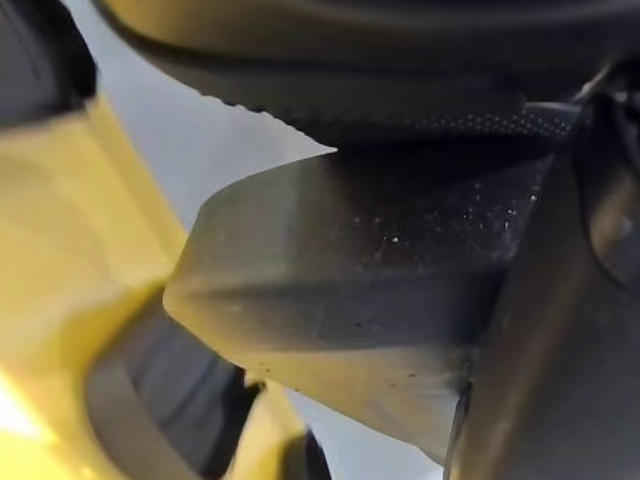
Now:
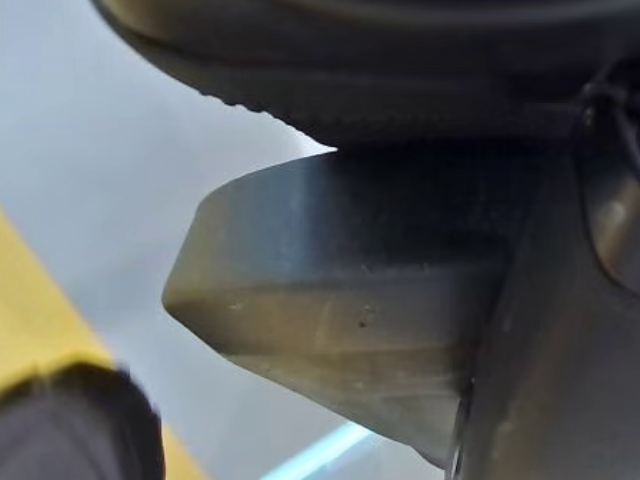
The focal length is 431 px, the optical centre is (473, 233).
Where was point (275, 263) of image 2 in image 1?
moved
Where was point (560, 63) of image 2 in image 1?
on the gripper
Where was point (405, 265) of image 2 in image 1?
moved
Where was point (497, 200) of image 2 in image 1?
moved
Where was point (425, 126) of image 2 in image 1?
on the gripper
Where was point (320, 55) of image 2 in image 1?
on the gripper
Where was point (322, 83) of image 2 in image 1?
on the gripper
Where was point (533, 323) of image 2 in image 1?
on the gripper
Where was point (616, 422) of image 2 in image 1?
on the gripper
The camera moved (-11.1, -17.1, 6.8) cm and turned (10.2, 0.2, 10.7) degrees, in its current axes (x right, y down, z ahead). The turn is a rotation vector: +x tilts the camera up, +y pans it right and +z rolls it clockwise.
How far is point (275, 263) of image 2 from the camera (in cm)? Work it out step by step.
Match in image 1: it moved, so can't triangulate
Depth by eye ≈ 8.9 cm
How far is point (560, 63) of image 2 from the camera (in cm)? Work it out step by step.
Match in image 1: it moves with the camera, so can't triangulate
Depth by eye ≈ 5.5 cm
